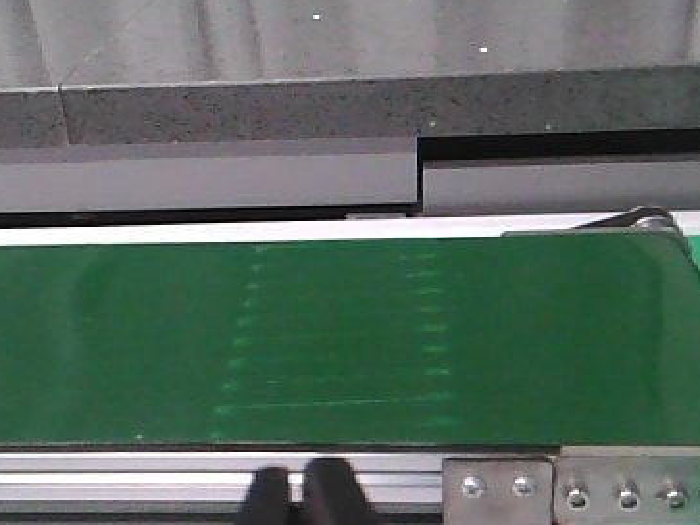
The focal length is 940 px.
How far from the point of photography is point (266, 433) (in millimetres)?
313

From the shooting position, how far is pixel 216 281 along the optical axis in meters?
0.406

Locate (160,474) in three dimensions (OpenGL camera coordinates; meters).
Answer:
(-0.063, -0.071, -0.311)

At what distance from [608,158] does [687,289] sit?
0.234m

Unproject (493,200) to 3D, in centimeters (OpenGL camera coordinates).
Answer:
(9.3, 4.0, -61.5)

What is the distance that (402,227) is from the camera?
1.981 ft

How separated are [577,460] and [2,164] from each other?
0.453m

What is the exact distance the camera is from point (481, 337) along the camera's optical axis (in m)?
0.357

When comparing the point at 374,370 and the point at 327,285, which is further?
the point at 327,285

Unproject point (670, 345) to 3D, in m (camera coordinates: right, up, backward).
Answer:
(0.115, -0.030, -0.345)

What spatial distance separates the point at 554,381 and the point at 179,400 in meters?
0.131

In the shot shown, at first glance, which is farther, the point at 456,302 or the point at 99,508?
the point at 456,302

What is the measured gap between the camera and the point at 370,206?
24.53 inches

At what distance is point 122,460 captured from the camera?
30.9 cm

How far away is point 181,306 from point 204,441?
9.2cm

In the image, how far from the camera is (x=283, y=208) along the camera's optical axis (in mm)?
626

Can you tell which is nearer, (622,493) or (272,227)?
(622,493)

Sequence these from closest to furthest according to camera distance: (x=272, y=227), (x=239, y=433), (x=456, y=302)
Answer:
(x=239, y=433) < (x=456, y=302) < (x=272, y=227)

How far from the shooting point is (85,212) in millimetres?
630

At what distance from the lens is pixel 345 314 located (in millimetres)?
377

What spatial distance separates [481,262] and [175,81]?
0.866 ft

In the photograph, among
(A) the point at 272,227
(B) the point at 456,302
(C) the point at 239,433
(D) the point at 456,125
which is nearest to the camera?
(C) the point at 239,433

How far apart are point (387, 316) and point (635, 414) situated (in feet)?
0.342
